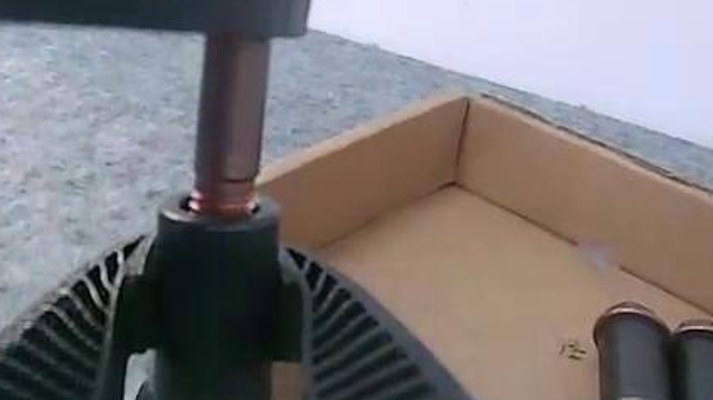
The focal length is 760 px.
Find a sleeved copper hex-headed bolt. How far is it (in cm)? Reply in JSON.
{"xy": [628, 333], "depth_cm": 22.1}
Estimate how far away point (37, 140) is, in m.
0.312
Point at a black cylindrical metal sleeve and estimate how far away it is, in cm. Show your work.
Location: (214, 268)
Opposite edges: (157, 322), (274, 322)
Size in the image = 274 - 157 = 117 px
Actual size ≈ 1.8 cm
Distance from the camera = focal length × actual size / size in the image = 760 × 1.8 / 117 = 11.7 cm
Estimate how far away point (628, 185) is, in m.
0.263
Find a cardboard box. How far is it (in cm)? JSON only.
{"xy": [459, 207], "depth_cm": 30.0}
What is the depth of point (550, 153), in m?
0.280
